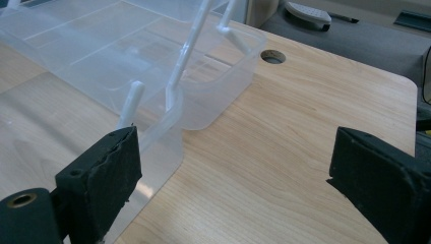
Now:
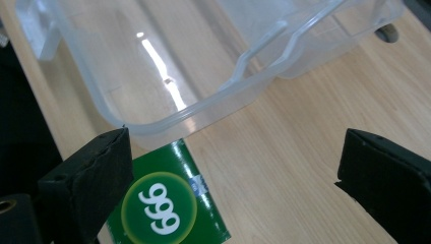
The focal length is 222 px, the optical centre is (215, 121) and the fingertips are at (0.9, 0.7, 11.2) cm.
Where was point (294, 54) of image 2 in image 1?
[178, 104]
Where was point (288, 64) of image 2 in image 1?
[176, 115]
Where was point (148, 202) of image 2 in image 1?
out of view
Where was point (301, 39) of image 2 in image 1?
[176, 89]
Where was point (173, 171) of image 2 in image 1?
out of view
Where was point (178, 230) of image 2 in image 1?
out of view
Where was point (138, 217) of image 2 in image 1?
out of view
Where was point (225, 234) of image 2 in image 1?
out of view
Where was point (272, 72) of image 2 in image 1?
[164, 127]
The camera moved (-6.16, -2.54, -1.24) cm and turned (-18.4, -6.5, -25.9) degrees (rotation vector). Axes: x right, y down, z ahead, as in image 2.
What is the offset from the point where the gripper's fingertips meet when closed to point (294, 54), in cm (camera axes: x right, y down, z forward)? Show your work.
In image 1: (178, 104)
Lens distortion: small
With the camera's turn undone = (178, 104) rotated by (18.4, 6.5, 25.9) degrees = (230, 20)
Parallax in x = 230 - 294 = -64 px
Pixels from centre = 230 - 215 = 15 px
Depth = (focal length * move right - pixels from centre * move ahead) / parallax = (222 * (-6.16) - 15 * (-1.24)) / (-64) = (-1367.52 - (-18.6)) / (-64) = -1348.92 / (-64) = 21.1 cm
Right of the camera ~ 7.6 cm
Down from the camera ~ -6.5 cm
From the fingertips = (right, down, depth) - fingertips = (7.6, -6.5, 21.1) - (0.9, 0.7, 11.2) = (6.7, -7.2, 9.9) cm
Would closing now pinch that exact spot? no
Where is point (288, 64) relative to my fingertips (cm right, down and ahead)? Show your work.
In image 1: (176, 115)
Lens distortion: small
With the camera's turn undone = (176, 115) rotated by (18.4, 6.5, 25.9) degrees = (223, 31)
Parallax in x = 223 - 288 = -65 px
Pixels from centre = 223 - 215 = 8 px
Depth = (focal length * move right - pixels from centre * move ahead) / parallax = (222 * (-6.16) - 8 * (-1.24)) / (-65) = (-1367.52 - (-9.92)) / (-65) = -1357.6 / (-65) = 20.9 cm
Right of the camera = (x - centre x) * depth / focal length = (288 - 215) * 20.9 / 222 = 6.9 cm
Down from the camera = (y - centre y) * depth / focal length = (64 - 121) * 20.9 / 222 = -5.4 cm
From the fingertips = (right, down, depth) - fingertips = (6.9, -5.4, 20.9) - (0.9, 0.7, 11.2) = (6.0, -6.1, 9.7) cm
Would closing now pinch that exact spot? no
